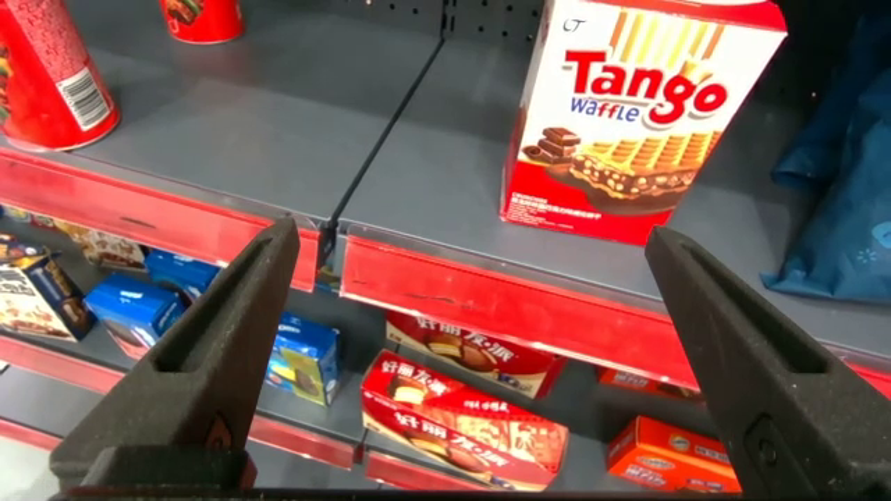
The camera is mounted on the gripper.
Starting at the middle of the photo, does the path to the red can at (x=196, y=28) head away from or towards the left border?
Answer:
towards
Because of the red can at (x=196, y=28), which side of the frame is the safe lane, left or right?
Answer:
right
